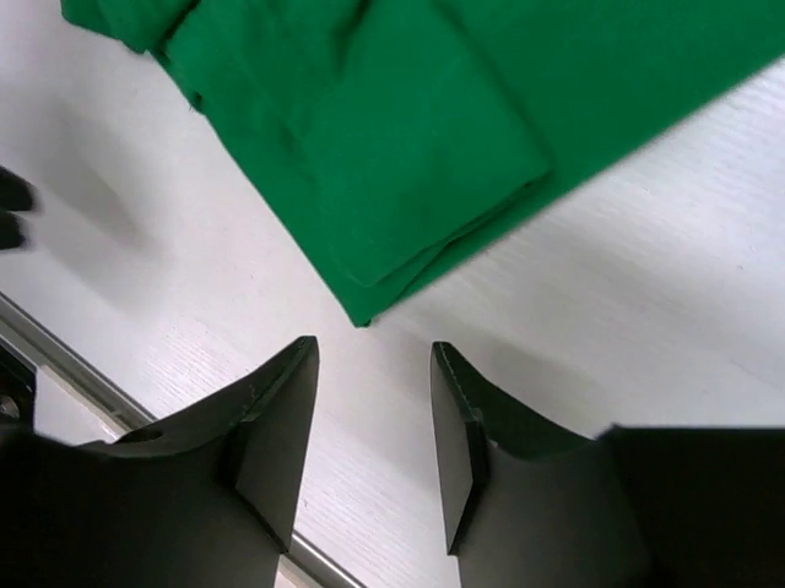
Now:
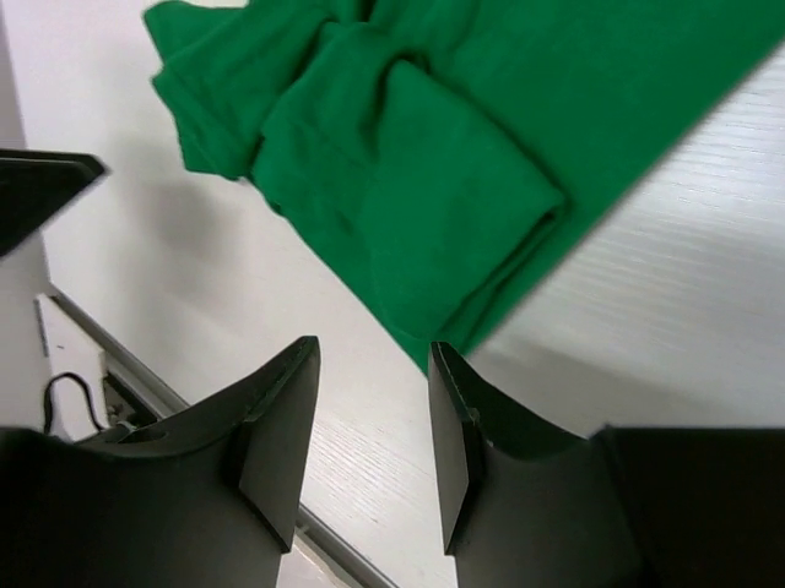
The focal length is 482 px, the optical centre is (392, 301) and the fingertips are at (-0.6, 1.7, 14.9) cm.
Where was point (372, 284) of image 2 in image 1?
[317, 217]
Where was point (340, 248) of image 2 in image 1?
[273, 165]
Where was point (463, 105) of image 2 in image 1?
[461, 41]
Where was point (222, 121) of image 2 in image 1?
out of view
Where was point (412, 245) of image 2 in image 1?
[373, 182]
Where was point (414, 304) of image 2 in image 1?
[369, 247]
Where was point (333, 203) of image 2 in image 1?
[278, 113]
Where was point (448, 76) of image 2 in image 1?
[445, 2]
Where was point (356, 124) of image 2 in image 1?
[330, 26]
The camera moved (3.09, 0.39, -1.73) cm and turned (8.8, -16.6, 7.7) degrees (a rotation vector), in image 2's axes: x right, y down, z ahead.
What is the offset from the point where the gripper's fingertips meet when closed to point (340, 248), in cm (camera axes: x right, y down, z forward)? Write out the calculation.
Same point in image 1: (273, 165)
Lens distortion: small
Without the rotation = (273, 165) rotated by (-8.8, 16.6, -7.7) degrees = (405, 252)
Parallax in x = 405 - 340 = 65 px
Pixels from centre = 405 - 392 = 13 px
Depth = (focal length · move right - pixels from centre · move ahead) / parallax = (482 · 3.09 - 13 · (-1.73)) / 65 = (1489.38 - (-22.49)) / 65 = 1511.87 / 65 = 23.3 cm
Right of the camera = (x - centre x) · depth / focal length = (340 - 392) · 23.3 / 482 = -2.5 cm
Down from the camera = (y - centre y) · depth / focal length = (248 - 301) · 23.3 / 482 = -2.6 cm
Offset = (right, down, depth) - fingertips = (-2.5, -2.6, 23.3) - (-0.6, 1.7, 14.9) = (-1.9, -4.3, 8.4) cm
Between the fingers? no
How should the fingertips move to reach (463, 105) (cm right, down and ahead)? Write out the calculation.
Same point in image 1: (461, 41)
Lens distortion: small
Without the rotation = (461, 41) rotated by (-8.8, 16.6, -7.7) degrees = (571, 99)
Parallax in x = 571 - 463 = 108 px
Pixels from centre = 571 - 392 = 179 px
Depth = (focal length · move right - pixels from centre · move ahead) / parallax = (482 · 3.09 - 179 · (-1.73)) / 108 = (1489.38 - (-309.67)) / 108 = 1799.05 / 108 = 16.7 cm
Right of the camera = (x - centre x) · depth / focal length = (463 - 392) · 16.7 / 482 = 2.5 cm
Down from the camera = (y - centre y) · depth / focal length = (105 - 301) · 16.7 / 482 = -6.8 cm
Offset = (right, down, depth) - fingertips = (2.5, -6.8, 16.7) - (-0.6, 1.7, 14.9) = (3.1, -8.5, 1.8) cm
Between the fingers? no
